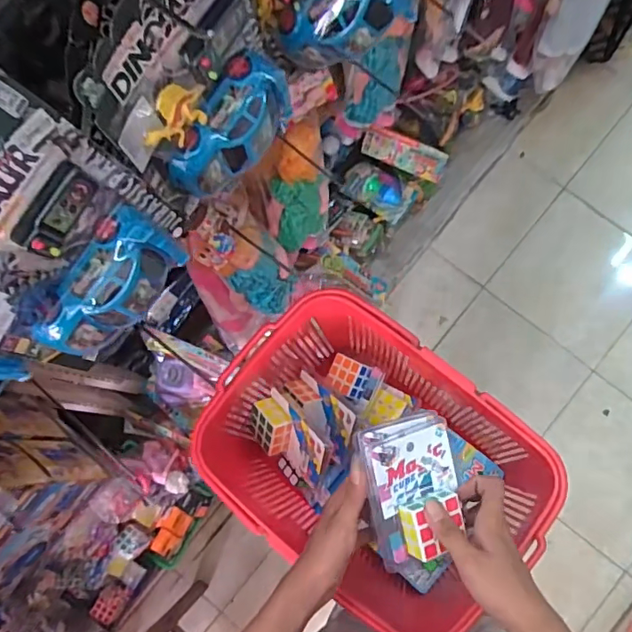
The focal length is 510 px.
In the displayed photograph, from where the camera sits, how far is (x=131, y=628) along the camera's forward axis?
1322 mm

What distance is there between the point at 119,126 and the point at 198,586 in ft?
4.001

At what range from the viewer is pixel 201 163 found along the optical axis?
564 mm

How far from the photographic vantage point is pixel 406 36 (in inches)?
40.32

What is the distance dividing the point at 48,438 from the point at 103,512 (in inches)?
10.44

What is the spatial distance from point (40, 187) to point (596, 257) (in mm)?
1449

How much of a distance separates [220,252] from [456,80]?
91.3 cm

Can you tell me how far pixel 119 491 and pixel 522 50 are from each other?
1373mm

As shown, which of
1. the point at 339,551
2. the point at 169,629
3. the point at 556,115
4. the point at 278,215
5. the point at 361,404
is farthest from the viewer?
the point at 556,115

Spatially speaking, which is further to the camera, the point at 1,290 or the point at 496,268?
the point at 496,268

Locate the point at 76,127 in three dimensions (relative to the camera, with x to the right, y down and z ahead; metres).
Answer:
(-0.188, -0.146, 0.465)

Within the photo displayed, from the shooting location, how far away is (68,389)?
1132 mm

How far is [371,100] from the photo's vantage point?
109.8 centimetres

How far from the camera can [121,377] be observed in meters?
1.269

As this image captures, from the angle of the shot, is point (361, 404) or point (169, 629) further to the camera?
point (169, 629)

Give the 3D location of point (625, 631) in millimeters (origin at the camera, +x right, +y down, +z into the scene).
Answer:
(774, 786, 1111)

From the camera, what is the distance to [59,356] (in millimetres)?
557

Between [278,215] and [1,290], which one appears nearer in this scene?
[1,290]

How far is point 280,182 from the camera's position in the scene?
95.3 centimetres

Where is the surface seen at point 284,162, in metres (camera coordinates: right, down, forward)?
(-0.045, -0.247, 0.913)

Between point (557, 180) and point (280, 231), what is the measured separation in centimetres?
96.2

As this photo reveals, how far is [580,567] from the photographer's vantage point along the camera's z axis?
1217mm

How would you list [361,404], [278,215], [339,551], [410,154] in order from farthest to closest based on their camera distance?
[410,154], [278,215], [361,404], [339,551]
